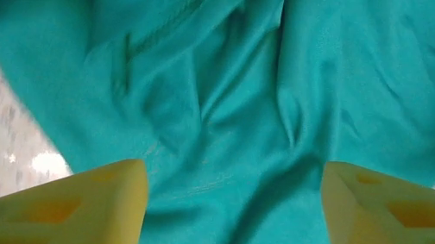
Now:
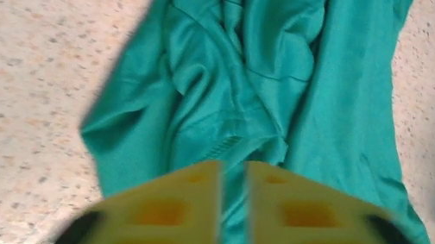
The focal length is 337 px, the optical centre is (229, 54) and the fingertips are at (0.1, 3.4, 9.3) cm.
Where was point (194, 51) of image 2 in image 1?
out of view
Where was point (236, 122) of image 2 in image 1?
out of view
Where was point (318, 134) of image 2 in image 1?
out of view
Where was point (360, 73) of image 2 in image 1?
out of view
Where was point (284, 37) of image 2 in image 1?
out of view
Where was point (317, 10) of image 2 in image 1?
out of view
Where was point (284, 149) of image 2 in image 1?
[278, 3]
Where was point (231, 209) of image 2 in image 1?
[212, 98]
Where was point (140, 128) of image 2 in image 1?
out of view
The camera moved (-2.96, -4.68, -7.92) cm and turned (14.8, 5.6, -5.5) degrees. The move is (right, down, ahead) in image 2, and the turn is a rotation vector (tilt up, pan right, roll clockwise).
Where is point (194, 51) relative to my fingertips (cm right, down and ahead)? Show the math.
Same point in image 1: out of view, so can't triangulate
Estimated depth ≈ 20.0 cm
Right of the camera = (x − centre x) × depth / focal length = (194 − 229) × 20.0 / 337 = -2.1 cm
Down from the camera = (y − centre y) × depth / focal length = (51 − 54) × 20.0 / 337 = -0.2 cm
Offset = (right, down, depth) − fingertips = (-2.1, -0.2, 20.0) − (0.1, 3.4, 9.3) = (-2.2, -3.6, 10.7) cm
If I closed now, would that point be between the fingertips? no
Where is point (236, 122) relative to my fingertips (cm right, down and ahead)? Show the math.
Same point in image 1: out of view, so can't triangulate
Estimated depth ≈ 21.4 cm
Right of the camera = (x − centre x) × depth / focal length = (236 − 229) × 21.4 / 337 = 0.4 cm
Down from the camera = (y − centre y) × depth / focal length = (122 − 54) × 21.4 / 337 = 4.3 cm
Offset = (right, down, depth) − fingertips = (0.4, 4.3, 21.4) − (0.1, 3.4, 9.3) = (0.3, 0.9, 12.1) cm
If I closed now, would that point be between the fingertips? no
